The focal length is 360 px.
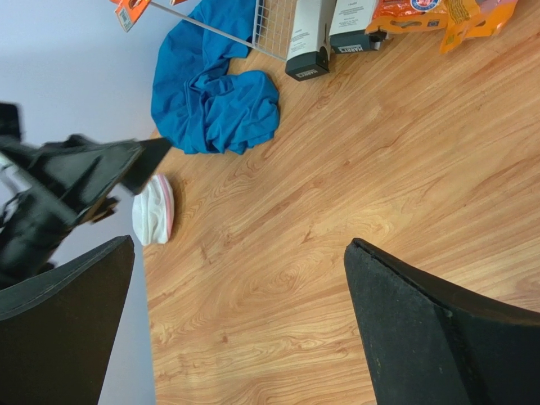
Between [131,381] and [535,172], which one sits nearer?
[535,172]

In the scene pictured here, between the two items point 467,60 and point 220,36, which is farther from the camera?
point 220,36

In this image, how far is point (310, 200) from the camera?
0.50 m

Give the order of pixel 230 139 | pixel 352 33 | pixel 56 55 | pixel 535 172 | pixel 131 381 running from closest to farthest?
pixel 535 172 < pixel 352 33 < pixel 230 139 < pixel 56 55 < pixel 131 381

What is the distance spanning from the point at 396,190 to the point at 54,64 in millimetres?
724

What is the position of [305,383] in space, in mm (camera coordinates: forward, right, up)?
(473, 45, -234)

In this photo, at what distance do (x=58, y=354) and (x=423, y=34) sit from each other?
1.401 feet

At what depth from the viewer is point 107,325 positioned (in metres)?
0.12

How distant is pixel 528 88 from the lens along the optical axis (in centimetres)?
31.4

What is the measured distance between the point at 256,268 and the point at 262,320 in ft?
0.26

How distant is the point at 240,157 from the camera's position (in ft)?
2.09

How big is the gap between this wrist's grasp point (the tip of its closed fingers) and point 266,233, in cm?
41.4

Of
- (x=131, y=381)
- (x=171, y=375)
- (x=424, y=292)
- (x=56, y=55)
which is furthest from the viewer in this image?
(x=131, y=381)

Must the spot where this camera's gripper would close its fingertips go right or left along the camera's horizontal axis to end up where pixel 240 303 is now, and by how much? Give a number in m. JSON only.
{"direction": "left", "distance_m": 0.036}

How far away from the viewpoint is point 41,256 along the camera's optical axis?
1.147ft

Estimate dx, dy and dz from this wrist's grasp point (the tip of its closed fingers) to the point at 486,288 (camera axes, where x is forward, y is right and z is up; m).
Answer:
(0.175, 0.197, -0.056)

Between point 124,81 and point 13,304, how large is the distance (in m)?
0.84

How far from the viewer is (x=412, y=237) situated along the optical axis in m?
0.38

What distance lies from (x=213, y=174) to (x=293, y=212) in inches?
9.64

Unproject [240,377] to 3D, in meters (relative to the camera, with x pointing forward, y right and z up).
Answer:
(0.581, -0.048, -0.282)

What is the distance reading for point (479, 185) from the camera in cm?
33.5

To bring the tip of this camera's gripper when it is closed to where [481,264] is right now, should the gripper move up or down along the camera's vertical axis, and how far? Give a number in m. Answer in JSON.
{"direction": "down", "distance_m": 0.037}

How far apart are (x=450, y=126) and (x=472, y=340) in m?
0.33

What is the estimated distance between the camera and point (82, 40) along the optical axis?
690mm

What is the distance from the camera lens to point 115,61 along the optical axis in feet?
2.47

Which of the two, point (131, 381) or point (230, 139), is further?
point (131, 381)

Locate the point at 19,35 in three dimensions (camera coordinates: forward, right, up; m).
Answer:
(0.643, -0.476, 0.319)
